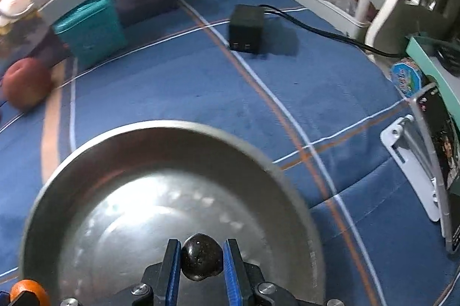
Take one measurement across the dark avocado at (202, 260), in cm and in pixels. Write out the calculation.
Actual size ≈ 2.5 cm
Endpoints: (202, 233), (202, 280)
Size in pixels = 280 - 233 = 47 px
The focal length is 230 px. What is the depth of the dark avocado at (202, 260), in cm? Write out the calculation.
Depth = focal length × actual size / size in pixels = 230 × 2.5 / 47 = 12.2 cm
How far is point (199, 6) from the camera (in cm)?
28.5
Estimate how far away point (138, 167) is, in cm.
18.5
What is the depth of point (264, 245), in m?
0.16
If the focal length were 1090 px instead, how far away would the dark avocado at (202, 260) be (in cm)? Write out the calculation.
Depth = focal length × actual size / size in pixels = 1090 × 2.5 / 47 = 58.0 cm
